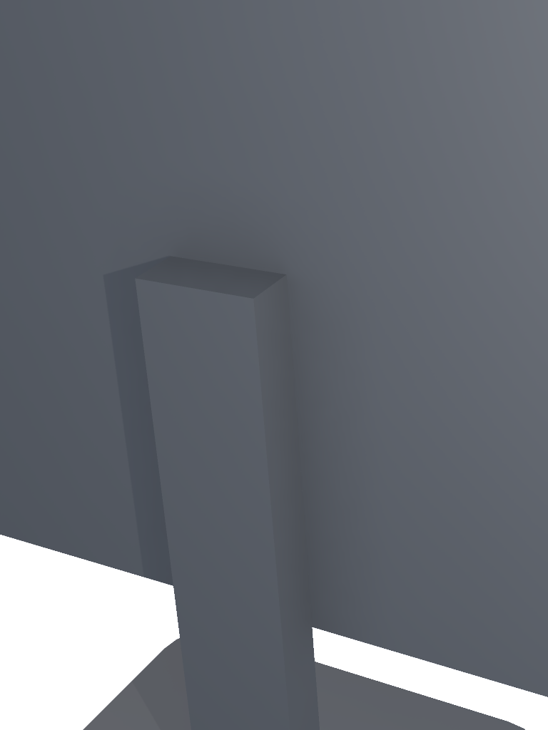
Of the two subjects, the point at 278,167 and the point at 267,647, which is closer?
the point at 278,167

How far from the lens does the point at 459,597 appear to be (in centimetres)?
57.3

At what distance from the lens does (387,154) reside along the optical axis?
0.503 meters

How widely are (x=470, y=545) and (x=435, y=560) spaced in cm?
2.0

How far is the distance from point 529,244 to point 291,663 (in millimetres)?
225

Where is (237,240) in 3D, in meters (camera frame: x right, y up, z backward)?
(-0.014, 0.049, -0.554)

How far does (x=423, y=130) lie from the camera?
1.614 feet

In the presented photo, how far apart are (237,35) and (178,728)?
1.216 feet

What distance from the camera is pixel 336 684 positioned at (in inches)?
29.15

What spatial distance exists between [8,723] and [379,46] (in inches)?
17.16

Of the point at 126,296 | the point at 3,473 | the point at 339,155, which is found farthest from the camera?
the point at 3,473

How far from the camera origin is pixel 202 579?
608 millimetres

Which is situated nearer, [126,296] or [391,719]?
[126,296]

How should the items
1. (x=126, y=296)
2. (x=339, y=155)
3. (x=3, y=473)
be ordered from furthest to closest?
(x=3, y=473) → (x=126, y=296) → (x=339, y=155)

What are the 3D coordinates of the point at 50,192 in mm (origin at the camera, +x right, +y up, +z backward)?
(-95, 73, -595)

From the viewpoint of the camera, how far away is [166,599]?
32.96 inches

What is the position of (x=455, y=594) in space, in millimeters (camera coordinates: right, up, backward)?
(74, -94, -573)

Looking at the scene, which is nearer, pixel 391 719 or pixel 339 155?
pixel 339 155

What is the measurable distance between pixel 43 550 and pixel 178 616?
0.945 feet

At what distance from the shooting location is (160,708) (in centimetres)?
73.4

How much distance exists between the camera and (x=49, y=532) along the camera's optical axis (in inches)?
27.19

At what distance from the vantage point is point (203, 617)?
0.618m

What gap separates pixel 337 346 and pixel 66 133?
144 mm
